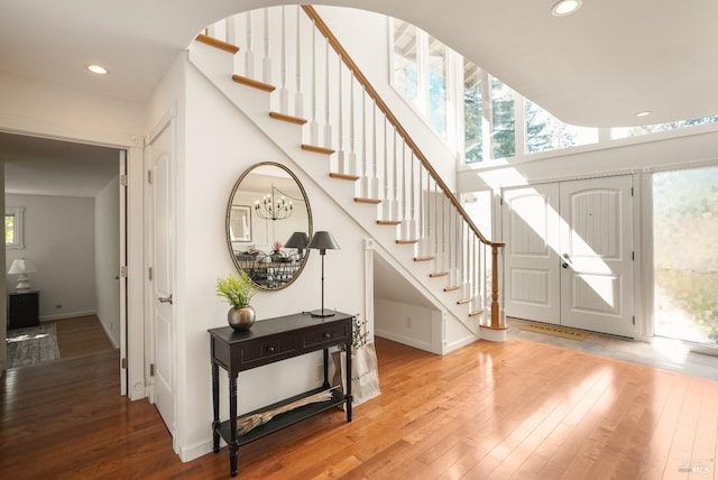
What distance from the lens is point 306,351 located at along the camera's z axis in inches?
90.6

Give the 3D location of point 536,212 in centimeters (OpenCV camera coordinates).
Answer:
(265, -41, 512)

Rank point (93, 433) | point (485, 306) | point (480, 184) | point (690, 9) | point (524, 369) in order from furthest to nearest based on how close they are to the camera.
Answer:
point (480, 184) > point (485, 306) > point (524, 369) > point (93, 433) > point (690, 9)

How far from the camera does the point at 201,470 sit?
2006 millimetres

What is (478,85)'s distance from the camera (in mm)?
5895

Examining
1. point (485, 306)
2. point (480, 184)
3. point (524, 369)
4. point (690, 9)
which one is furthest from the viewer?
point (480, 184)

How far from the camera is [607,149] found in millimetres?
4477

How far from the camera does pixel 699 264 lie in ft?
12.6

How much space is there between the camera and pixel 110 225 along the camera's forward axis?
5.02m

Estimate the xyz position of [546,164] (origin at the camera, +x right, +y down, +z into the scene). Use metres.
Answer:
(2.73, -1.10, 5.00)

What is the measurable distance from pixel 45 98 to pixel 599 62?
3.94 metres

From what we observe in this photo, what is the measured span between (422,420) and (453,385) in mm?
692

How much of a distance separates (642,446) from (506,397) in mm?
887

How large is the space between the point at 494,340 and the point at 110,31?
4.56m

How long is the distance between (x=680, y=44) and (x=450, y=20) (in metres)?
1.52

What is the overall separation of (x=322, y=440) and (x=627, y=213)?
14.7 feet

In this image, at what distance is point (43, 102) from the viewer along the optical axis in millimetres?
2525

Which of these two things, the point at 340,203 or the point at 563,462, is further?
the point at 340,203

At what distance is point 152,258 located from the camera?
2.80 m

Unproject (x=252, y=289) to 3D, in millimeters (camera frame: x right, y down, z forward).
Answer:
(-734, 345, 2377)

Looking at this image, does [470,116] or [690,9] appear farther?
[470,116]

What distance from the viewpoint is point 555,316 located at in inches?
196

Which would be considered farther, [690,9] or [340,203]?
[340,203]
